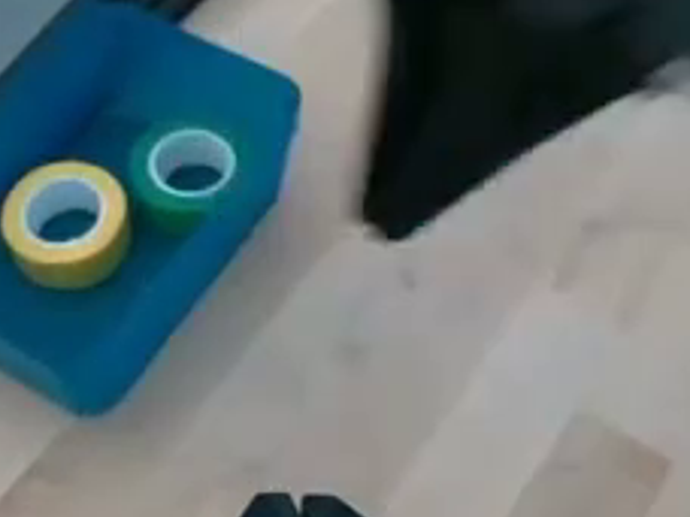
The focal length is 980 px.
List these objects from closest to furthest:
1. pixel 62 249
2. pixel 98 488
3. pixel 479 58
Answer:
1. pixel 479 58
2. pixel 98 488
3. pixel 62 249

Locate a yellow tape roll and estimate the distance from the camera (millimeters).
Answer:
(65,225), 494 millimeters

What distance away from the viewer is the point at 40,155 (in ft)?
1.655

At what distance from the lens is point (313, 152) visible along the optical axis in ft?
1.766

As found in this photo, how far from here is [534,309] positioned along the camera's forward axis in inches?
19.30

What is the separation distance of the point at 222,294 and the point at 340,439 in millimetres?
96

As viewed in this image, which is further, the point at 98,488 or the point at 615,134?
the point at 615,134

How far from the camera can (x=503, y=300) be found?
49.2 cm

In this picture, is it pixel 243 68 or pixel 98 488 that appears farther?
pixel 243 68

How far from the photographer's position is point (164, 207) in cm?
47.9

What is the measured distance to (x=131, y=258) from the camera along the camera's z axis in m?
0.487

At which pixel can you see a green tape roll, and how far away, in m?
(192, 170), 0.512 m

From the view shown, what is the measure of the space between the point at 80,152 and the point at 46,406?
14.8 cm

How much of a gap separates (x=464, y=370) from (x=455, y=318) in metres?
0.028

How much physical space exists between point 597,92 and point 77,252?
0.912ft

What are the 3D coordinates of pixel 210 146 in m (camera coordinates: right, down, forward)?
(-0.070, -0.057, 0.507)

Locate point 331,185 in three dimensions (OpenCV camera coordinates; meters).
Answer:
(-0.009, -0.037, 0.525)

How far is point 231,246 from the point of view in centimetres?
48.6

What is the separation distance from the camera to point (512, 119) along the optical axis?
251 mm
